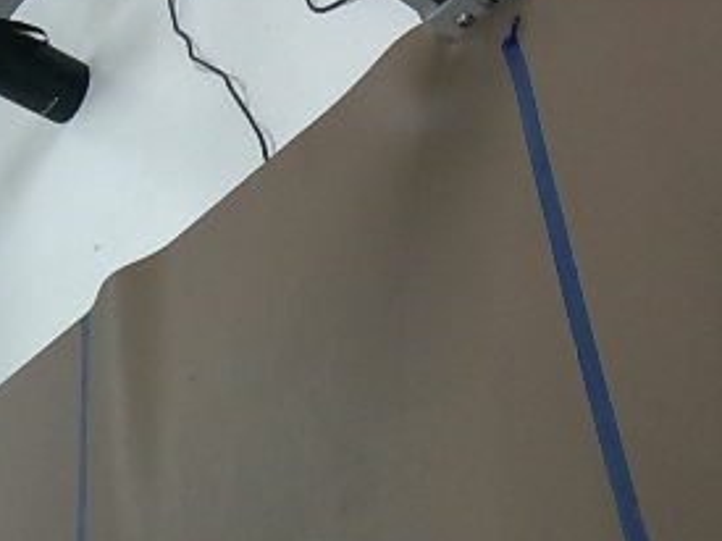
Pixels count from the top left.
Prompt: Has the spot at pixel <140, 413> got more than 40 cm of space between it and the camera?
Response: Yes

